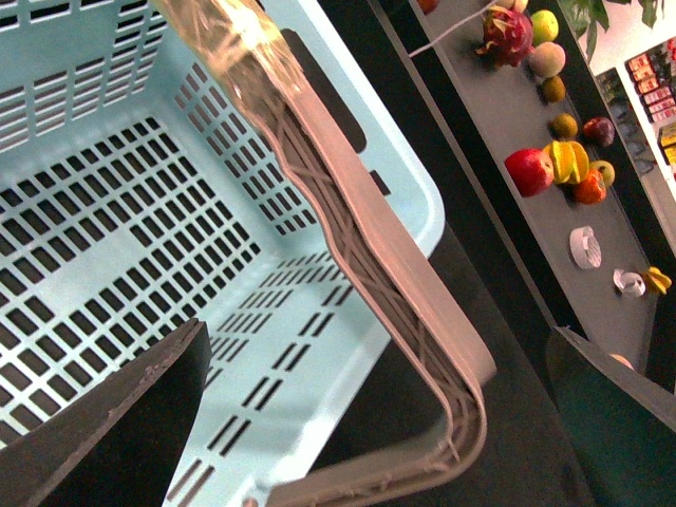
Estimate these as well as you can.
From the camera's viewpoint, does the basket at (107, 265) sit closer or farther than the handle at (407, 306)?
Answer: Farther.
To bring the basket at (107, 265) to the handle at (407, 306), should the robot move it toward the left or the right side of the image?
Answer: Right.
